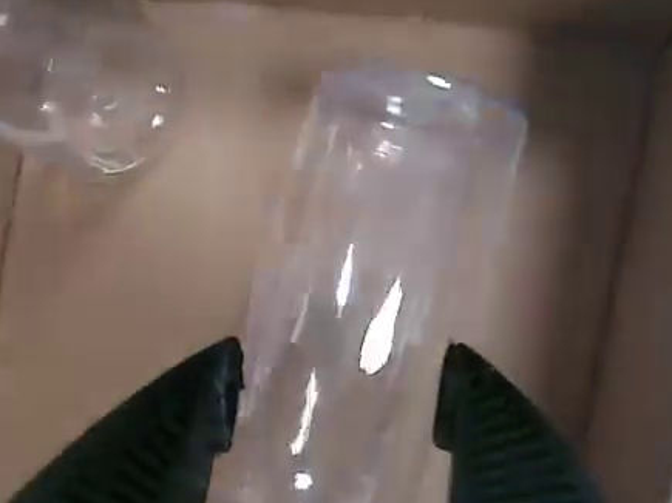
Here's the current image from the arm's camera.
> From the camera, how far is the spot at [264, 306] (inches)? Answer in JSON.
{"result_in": 6.7}
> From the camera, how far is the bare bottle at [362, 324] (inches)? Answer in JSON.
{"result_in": 6.4}
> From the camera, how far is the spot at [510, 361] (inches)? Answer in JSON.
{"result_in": 6.3}
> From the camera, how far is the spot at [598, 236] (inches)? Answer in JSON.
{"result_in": 6.3}
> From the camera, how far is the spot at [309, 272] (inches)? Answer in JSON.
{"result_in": 6.6}
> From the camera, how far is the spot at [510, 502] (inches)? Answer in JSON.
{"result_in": 3.7}
